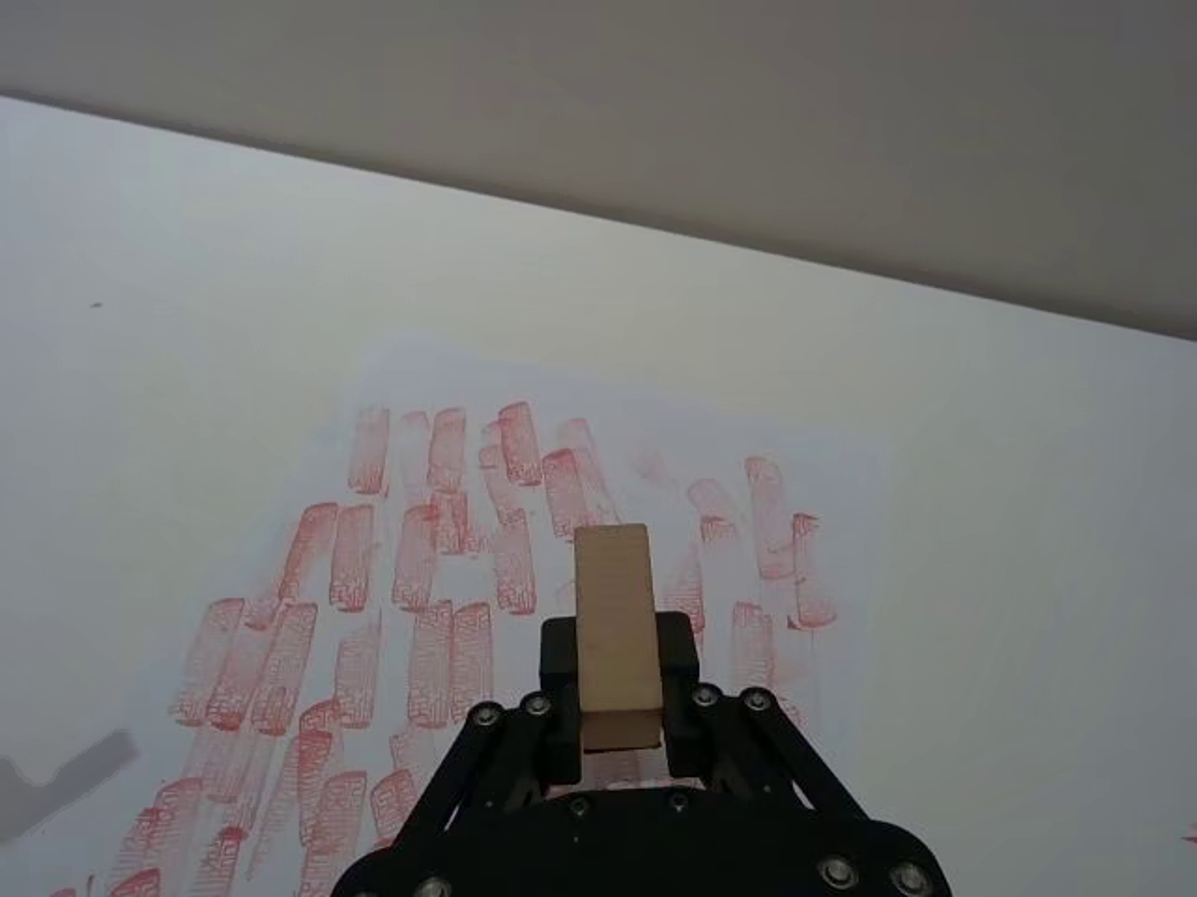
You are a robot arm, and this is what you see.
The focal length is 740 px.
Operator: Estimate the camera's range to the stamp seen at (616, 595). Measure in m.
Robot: Approx. 0.165 m.
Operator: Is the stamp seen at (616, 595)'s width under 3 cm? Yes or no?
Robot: Yes.
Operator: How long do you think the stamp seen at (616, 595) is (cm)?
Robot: Approx. 4.9 cm.
